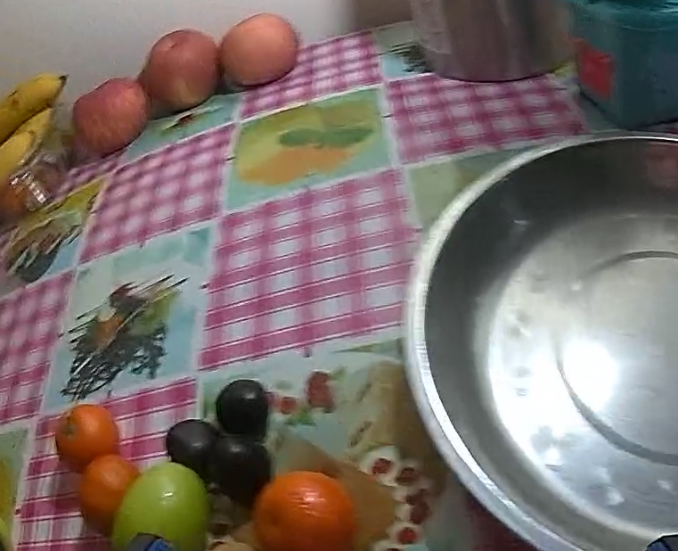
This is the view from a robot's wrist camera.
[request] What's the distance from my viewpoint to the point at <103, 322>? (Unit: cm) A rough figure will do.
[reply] I'd say 32 cm.
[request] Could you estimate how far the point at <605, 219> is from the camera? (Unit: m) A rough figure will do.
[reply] The point at <605, 219> sits about 0.26 m away.
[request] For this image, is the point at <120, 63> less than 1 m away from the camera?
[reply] yes
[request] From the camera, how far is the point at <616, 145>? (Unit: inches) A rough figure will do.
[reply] About 10 in.
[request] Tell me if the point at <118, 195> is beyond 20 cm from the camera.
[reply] yes
